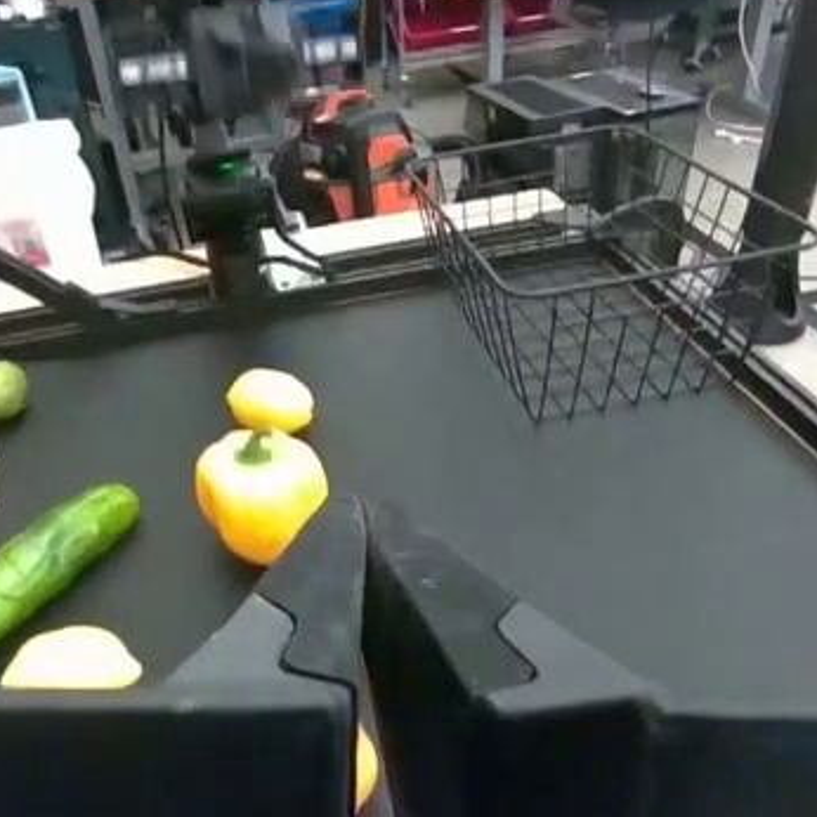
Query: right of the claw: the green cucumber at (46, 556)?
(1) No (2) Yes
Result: 1
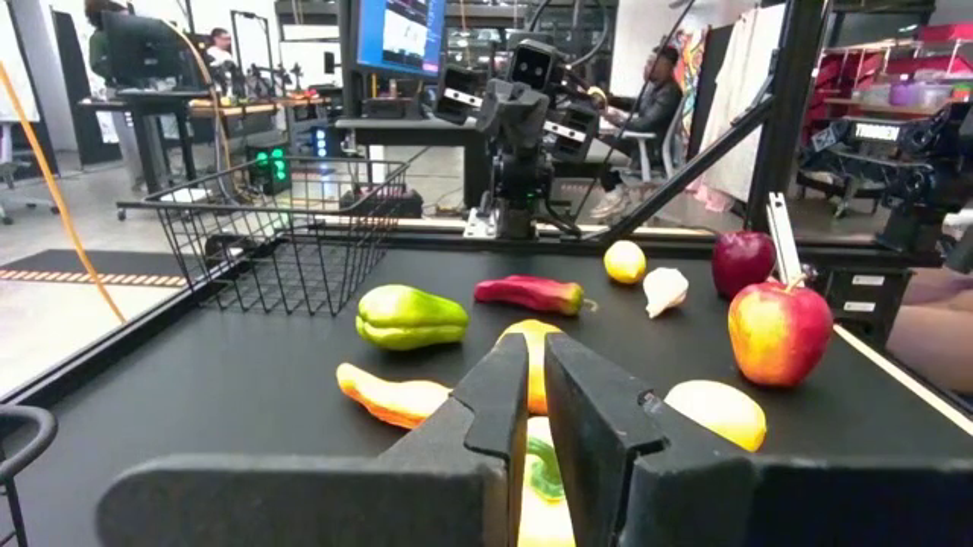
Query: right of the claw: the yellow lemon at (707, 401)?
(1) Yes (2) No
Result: 1
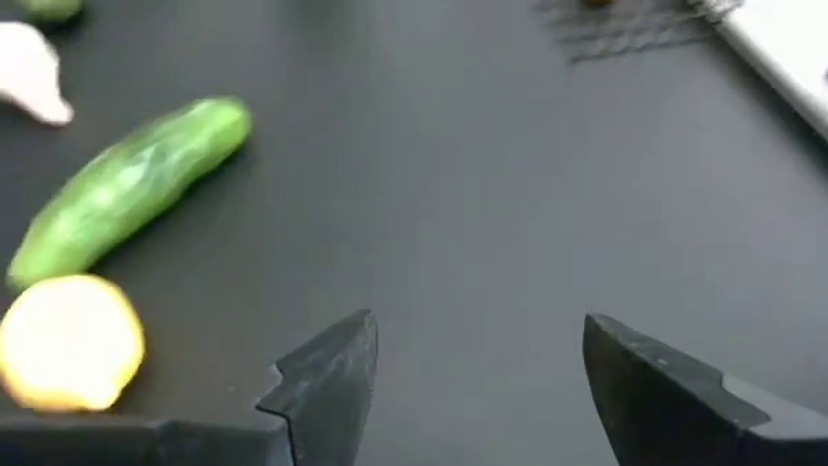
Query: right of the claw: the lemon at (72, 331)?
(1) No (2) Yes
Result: 1
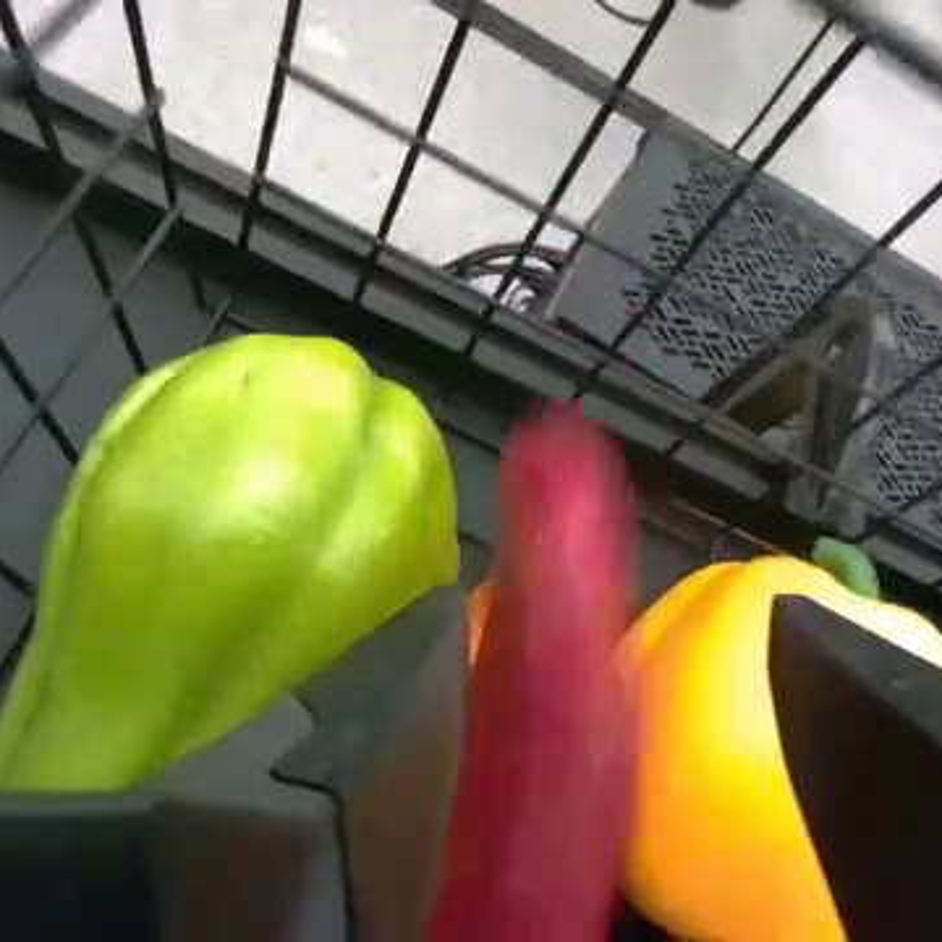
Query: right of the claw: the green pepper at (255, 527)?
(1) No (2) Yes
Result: 1
